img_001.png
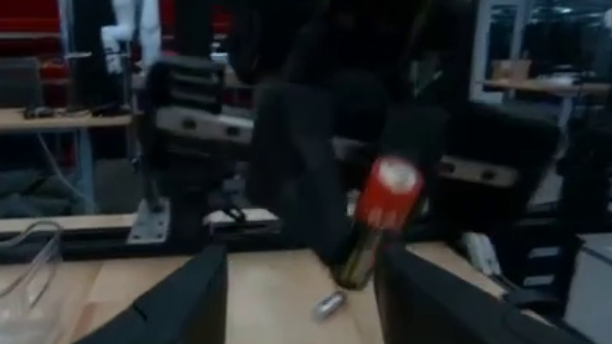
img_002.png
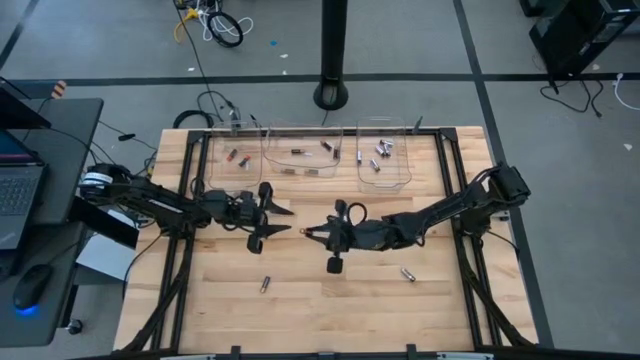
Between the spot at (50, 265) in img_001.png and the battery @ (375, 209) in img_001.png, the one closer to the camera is the battery @ (375, 209) in img_001.png.
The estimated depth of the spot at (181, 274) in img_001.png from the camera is 8.6 cm.
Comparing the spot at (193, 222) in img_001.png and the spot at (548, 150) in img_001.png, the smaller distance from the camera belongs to the spot at (548, 150) in img_001.png.
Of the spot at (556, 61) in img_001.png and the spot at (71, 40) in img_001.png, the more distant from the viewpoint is the spot at (556, 61) in img_001.png.
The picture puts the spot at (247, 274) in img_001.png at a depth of 58.7 cm.
